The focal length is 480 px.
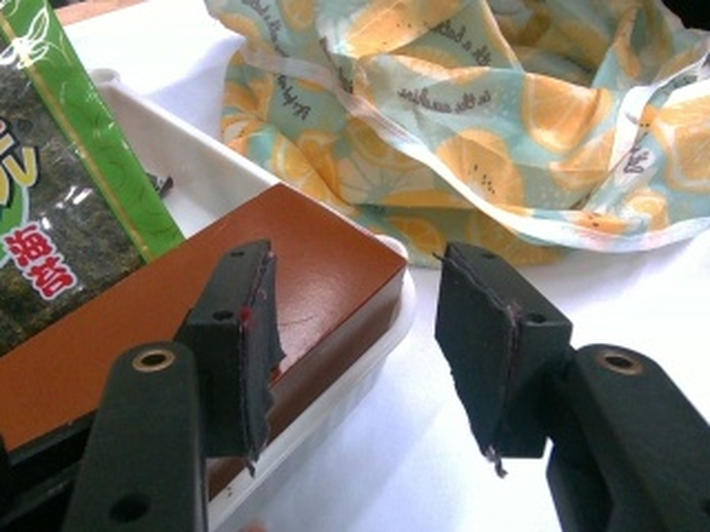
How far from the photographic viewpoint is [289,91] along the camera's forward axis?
0.201 meters

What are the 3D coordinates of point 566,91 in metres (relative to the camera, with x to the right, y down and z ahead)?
(0.074, -0.062, 0.177)

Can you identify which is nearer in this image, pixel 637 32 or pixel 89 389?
pixel 89 389

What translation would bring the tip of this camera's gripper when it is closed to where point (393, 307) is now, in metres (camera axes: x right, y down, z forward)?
(0.011, 0.009, 0.023)

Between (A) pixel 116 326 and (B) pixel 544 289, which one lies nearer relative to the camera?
(A) pixel 116 326

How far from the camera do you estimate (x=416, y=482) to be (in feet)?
0.487

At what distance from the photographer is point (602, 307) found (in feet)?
0.679

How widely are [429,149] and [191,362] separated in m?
0.112

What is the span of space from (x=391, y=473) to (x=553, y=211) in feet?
0.335

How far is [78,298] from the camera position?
131 millimetres

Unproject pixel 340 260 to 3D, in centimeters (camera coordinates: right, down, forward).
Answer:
(-0.4, -0.1, 12.9)

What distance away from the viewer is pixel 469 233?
0.209 meters

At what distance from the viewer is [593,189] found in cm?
17.6

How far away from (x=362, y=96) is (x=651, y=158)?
0.105 meters

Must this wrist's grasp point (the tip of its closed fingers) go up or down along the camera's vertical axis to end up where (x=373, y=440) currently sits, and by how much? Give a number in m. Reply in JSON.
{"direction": "down", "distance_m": 0.054}

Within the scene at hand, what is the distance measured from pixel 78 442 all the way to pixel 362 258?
82 millimetres

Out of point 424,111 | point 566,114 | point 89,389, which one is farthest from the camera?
point 566,114

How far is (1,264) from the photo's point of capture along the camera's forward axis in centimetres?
12.0

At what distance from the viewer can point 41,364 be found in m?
0.097

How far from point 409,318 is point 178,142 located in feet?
0.411

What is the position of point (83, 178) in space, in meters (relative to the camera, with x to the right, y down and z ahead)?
(-0.078, -0.025, 0.131)

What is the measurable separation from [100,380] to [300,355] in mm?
42

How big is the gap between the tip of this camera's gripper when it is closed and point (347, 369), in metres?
0.031

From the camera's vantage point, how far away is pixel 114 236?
0.451 feet

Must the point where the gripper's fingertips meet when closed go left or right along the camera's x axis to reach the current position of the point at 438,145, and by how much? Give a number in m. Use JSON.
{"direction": "right", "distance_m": 0.027}

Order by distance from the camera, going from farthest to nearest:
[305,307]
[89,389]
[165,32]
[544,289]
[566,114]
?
[165,32], [544,289], [566,114], [305,307], [89,389]

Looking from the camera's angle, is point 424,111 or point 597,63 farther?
point 597,63
